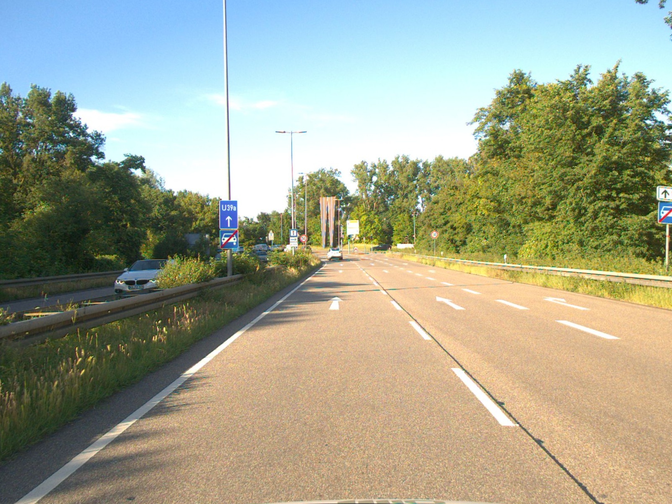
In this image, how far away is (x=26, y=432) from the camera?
5.47 meters

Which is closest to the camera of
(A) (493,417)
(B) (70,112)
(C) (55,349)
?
(A) (493,417)

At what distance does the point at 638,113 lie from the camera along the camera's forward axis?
31883 mm

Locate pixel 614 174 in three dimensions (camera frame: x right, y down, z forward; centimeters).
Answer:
(1286, -343, 3092)

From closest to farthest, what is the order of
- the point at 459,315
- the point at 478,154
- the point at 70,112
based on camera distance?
the point at 459,315, the point at 478,154, the point at 70,112

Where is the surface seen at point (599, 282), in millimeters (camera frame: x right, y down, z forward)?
(8926, 992, 22727)

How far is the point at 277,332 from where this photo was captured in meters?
12.9

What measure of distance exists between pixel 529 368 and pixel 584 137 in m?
26.3

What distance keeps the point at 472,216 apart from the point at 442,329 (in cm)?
5452

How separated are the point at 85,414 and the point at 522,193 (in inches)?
1553

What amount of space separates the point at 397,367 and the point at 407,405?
7.41 feet

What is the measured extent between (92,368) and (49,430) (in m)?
1.40

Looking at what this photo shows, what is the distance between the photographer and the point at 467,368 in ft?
29.4

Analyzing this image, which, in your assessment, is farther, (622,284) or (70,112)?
(70,112)

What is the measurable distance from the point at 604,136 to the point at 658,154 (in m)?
2.74

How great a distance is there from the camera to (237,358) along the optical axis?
9813 millimetres

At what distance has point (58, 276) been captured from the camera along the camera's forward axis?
119 feet

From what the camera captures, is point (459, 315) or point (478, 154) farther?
point (478, 154)

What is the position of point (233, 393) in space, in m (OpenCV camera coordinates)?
(-1.13, 1.50, 7.58)

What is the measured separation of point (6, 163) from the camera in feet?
201

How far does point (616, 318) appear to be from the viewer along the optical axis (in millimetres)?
15280

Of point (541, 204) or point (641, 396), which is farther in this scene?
point (541, 204)

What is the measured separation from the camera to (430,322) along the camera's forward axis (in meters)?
14.8
